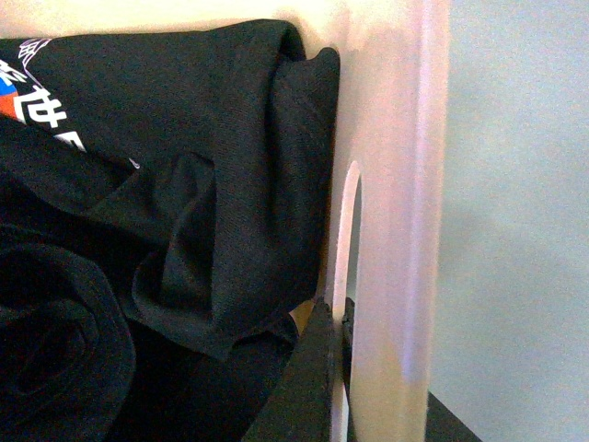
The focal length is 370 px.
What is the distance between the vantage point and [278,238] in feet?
0.392

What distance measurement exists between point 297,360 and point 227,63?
131 millimetres

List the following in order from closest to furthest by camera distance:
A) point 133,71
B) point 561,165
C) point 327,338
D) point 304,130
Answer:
point 327,338 < point 304,130 < point 133,71 < point 561,165

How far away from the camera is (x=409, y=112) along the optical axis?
6.2 centimetres

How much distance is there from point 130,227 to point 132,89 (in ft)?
0.235

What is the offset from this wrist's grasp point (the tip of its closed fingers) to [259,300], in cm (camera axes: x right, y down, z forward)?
(-1.9, 0.1, 1.6)

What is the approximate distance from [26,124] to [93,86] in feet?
0.197

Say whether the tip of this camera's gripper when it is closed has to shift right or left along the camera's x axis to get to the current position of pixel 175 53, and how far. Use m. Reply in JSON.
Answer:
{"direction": "left", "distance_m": 0.062}

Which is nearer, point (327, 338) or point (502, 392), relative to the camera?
point (327, 338)

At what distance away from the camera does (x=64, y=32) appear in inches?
8.10

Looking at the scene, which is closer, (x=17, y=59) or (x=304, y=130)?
(x=304, y=130)

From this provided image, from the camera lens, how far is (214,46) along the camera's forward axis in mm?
158

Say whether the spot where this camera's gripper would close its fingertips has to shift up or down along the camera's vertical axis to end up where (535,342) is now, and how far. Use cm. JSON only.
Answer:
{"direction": "down", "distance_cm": 7.4}

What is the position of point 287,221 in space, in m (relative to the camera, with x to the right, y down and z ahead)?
(-0.002, -0.001, 0.122)

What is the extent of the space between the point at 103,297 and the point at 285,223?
0.126 m

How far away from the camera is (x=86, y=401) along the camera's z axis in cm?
18.5

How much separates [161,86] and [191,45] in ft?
0.075

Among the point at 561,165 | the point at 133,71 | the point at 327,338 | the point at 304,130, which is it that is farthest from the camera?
the point at 561,165

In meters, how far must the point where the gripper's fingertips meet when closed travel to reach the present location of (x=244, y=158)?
0.054

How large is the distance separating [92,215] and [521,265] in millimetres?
318

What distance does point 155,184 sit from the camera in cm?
19.7

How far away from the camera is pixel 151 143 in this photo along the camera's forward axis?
0.619 ft

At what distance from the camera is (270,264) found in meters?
0.115

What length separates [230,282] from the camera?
0.113 m

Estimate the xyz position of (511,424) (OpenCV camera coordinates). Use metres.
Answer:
(0.180, 0.166, 0.302)

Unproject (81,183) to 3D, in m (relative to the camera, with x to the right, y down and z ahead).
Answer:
(-0.119, -0.023, 0.203)
